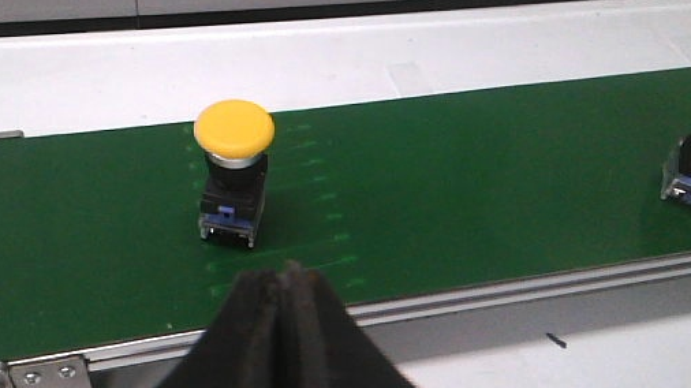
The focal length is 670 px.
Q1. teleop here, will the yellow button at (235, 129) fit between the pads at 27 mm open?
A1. No

